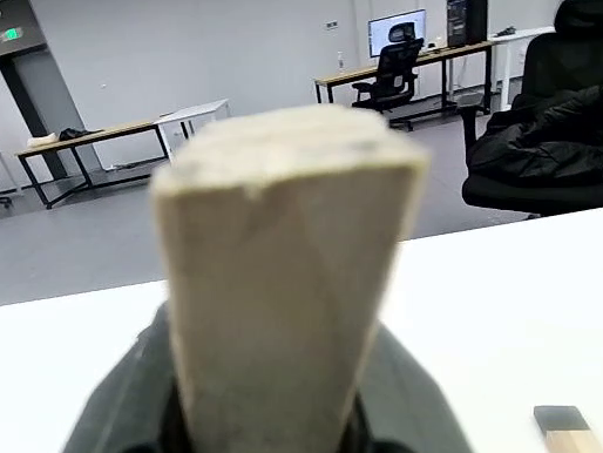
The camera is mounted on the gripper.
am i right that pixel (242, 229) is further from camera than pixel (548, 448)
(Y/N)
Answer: N
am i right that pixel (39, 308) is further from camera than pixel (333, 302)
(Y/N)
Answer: Y
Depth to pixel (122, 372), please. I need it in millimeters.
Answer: approximately 61 millimetres
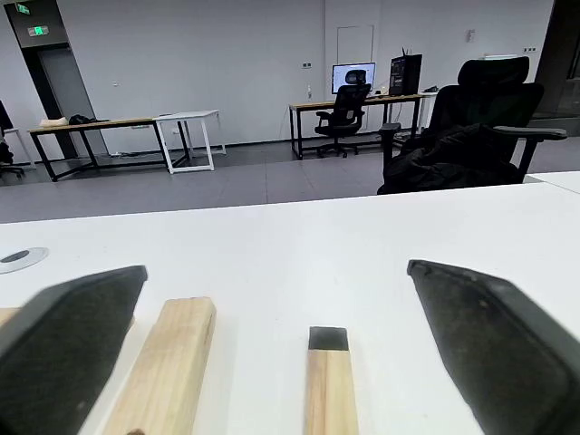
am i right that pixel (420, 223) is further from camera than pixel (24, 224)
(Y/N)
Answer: N
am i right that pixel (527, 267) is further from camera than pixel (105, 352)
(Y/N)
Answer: Y
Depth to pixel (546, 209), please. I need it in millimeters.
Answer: approximately 358 millimetres
